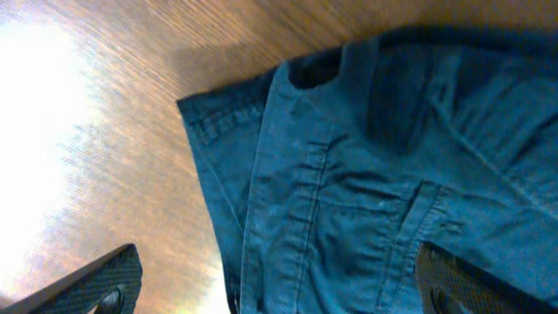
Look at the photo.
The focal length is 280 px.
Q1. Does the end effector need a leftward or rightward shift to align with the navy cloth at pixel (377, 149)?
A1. To line up with the navy cloth at pixel (377, 149), the gripper must shift right.

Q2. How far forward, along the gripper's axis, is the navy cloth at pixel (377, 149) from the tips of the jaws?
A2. Along the tool axis, the navy cloth at pixel (377, 149) sits beyond the tool tip by 9.6 centimetres.

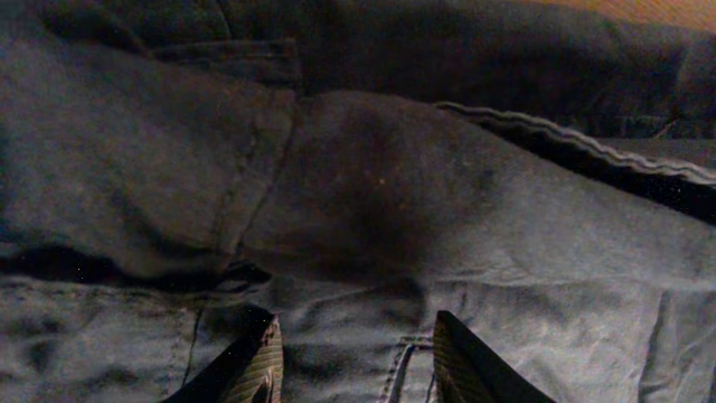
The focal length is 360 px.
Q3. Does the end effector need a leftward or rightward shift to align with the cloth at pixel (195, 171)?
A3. To line up with the cloth at pixel (195, 171), the gripper must shift left.

